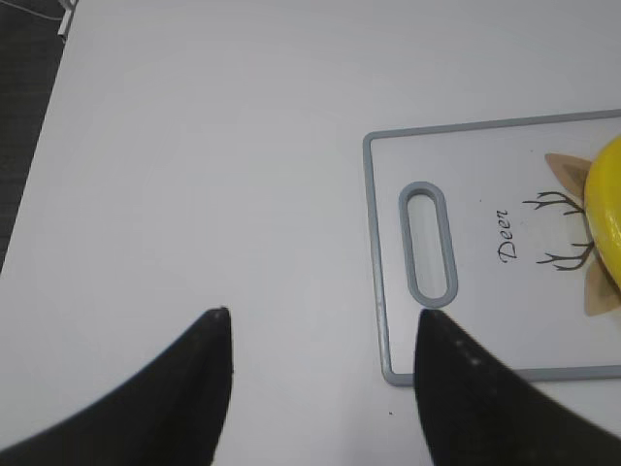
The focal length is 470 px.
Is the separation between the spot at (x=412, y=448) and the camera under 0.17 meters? no
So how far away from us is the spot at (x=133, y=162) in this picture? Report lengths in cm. 49.1 centimeters
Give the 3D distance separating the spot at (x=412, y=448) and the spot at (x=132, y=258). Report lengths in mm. 292 millimeters
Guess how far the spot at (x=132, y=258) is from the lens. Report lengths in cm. 44.8 centimeters
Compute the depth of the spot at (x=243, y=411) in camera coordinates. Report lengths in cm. 38.2 centimeters
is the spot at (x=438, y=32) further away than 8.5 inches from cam yes
